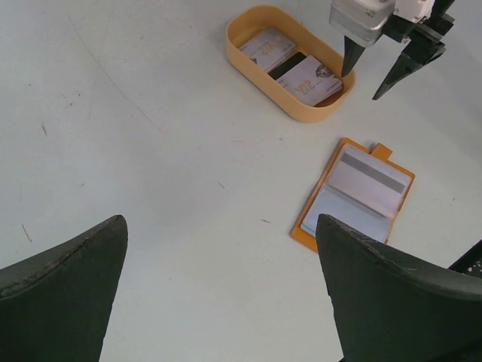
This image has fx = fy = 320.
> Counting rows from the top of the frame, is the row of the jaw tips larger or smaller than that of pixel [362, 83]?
The row number is larger for the jaw tips.
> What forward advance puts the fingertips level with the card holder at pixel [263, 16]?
Counting only the direction the gripper points, the card holder at pixel [263, 16] is ahead of the jaw tips by 42.1 centimeters.
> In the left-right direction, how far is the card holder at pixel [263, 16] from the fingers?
The sideways correction needed to align the end effector with the card holder at pixel [263, 16] is 6.3 centimeters right.
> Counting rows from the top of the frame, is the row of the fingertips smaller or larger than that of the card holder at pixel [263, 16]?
The row number is larger for the fingertips.
